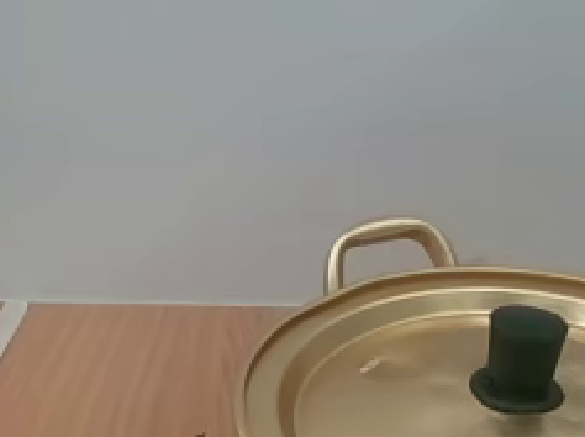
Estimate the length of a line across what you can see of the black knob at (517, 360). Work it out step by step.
Real span ≈ 3.2 cm
Endpoints: (516, 414), (520, 305)
Apparent span = sqrt((520 - 516)^2 + (414 - 305)^2) = 109 px
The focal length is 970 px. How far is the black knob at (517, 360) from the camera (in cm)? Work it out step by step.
Distance = focal length * real span / apparent span = 970 * 3.2 / 109 = 28.5 cm
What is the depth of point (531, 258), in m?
0.489
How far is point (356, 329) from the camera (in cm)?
33.4
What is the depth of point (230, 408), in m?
0.418
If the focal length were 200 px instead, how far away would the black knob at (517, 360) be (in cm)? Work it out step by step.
Distance = focal length * real span / apparent span = 200 * 3.2 / 109 = 5.9 cm
